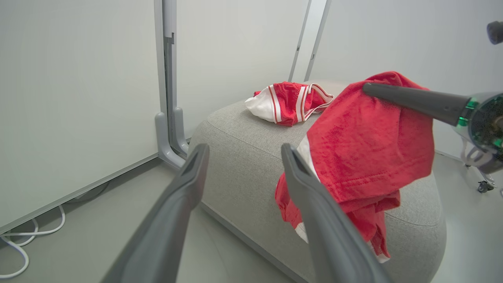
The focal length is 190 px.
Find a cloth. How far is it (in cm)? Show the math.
Pixel: (285, 103)
Endpoints: (287, 125), (290, 82)
Size in the image = sqrt((290 - 287)^2 + (125 - 82)^2) = 43 px
Real size: about 9.5 cm
Distance = focal length * real size / size in the image = 190 * 9.5 / 43 = 42.0 cm
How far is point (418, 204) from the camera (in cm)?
30.2
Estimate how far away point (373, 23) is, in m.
1.109
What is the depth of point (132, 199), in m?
0.635
